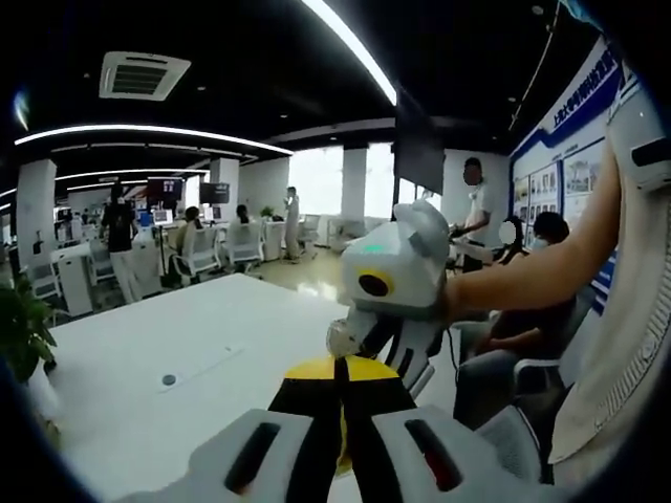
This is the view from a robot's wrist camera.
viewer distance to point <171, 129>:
2.57 m
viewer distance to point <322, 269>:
3.95 m
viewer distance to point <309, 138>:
4.92 m
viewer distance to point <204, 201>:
3.07 m
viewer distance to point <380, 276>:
0.15 m
